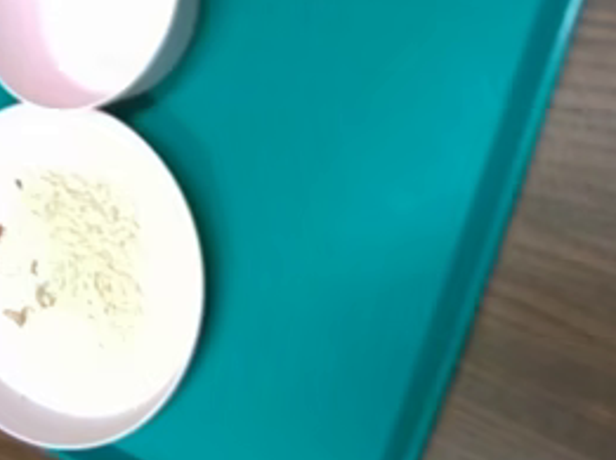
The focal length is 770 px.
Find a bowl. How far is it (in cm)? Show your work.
Location: (55, 211)
Edge pixels: (43, 444), (75, 111)
Apparent span = sqrt((75 - 43)^2 + (444 - 111)^2) = 335 px
Physical span ≈ 18.0 cm
Depth = focal length * physical span / apparent span = 770 * 18.0 / 335 = 41.4 cm
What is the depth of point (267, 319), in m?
0.38
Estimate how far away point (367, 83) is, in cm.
35.1
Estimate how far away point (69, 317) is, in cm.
41.9
